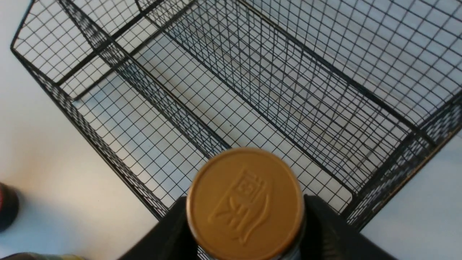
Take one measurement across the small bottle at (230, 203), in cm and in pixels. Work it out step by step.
True span ≈ 3.3 cm
Edge pixels: (186, 203), (304, 203)
Apparent span = 304 - 186 = 118 px
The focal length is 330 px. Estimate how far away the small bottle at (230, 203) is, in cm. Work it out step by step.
Depth = focal length * true span / apparent span = 330 * 3.3 / 118 = 9.2 cm
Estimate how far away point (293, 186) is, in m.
0.09
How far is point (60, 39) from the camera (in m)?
0.51
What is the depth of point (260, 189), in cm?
9.3
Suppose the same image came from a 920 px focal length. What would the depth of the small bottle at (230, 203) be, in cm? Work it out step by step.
Depth = focal length * true span / apparent span = 920 * 3.3 / 118 = 25.7 cm
